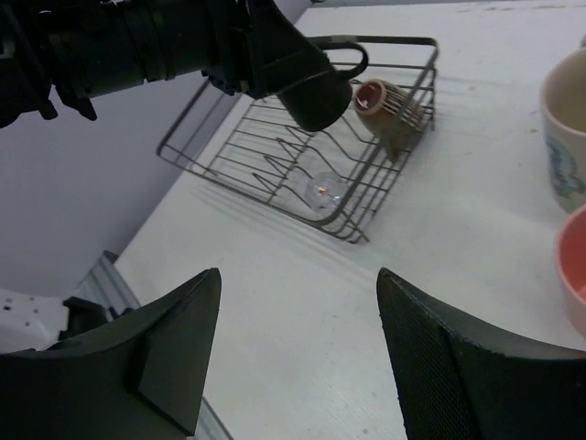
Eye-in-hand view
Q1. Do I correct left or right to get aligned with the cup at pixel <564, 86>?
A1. Right

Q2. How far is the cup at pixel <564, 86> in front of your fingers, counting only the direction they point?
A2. About 7.0 in

